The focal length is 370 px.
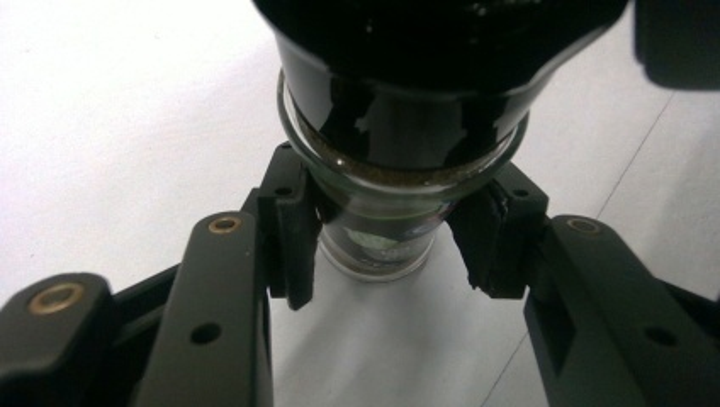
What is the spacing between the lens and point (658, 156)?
14.7cm

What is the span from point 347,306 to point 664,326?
97 mm

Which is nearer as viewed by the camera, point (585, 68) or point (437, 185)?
point (437, 185)

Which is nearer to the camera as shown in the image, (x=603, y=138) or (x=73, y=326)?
(x=73, y=326)

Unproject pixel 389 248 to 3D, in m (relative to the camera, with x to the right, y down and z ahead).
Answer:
(0.006, 0.010, 0.079)

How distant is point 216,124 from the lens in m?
0.148

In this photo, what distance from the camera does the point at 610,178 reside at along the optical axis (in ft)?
0.470

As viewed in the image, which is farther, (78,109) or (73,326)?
(78,109)

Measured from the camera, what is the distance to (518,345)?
0.119 metres

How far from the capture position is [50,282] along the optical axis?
0.040 meters

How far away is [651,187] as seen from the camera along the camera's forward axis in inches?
5.59

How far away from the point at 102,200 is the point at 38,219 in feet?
0.073

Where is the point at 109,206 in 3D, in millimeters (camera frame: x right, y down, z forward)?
(-92, 1, 134)

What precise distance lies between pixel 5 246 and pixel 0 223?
0.010 meters

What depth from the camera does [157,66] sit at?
0.158m

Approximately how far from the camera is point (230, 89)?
0.509 ft

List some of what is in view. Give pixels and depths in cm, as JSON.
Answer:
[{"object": "black cap", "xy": [394, 124], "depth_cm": 3.8}]

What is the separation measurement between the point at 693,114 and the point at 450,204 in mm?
159
